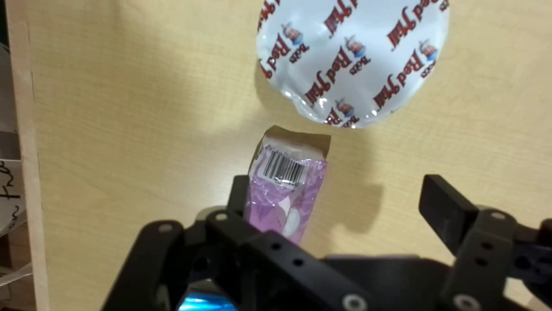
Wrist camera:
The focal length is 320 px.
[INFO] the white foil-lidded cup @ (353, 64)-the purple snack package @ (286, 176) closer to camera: The white foil-lidded cup
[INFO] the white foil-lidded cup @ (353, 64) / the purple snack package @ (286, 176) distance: 0.126 metres
